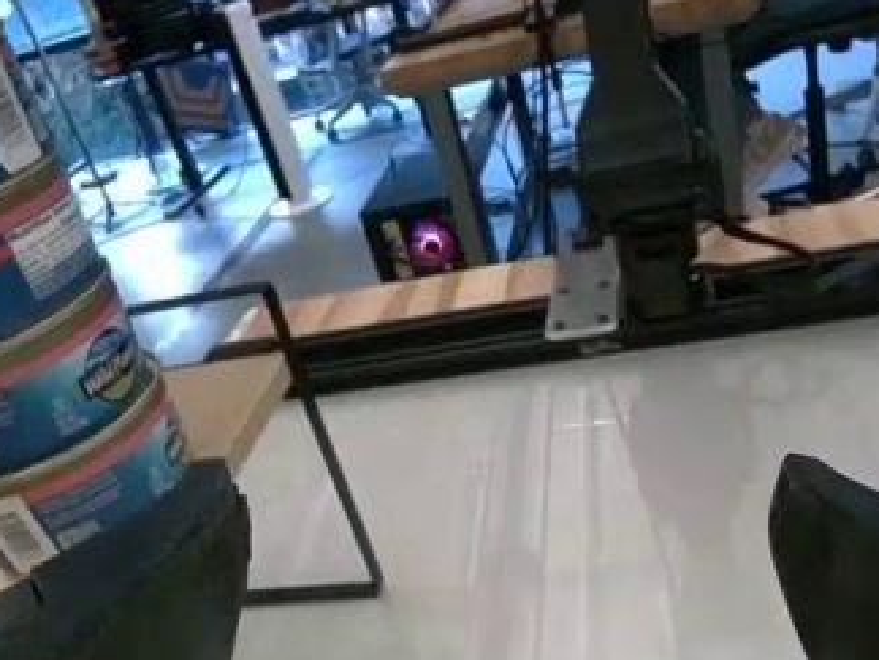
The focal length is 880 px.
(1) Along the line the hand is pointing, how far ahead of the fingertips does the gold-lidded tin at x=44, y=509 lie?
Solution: ~6.0 inches
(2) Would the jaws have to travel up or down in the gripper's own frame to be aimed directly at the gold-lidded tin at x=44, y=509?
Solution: down
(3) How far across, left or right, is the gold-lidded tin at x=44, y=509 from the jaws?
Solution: 5.3 inches left
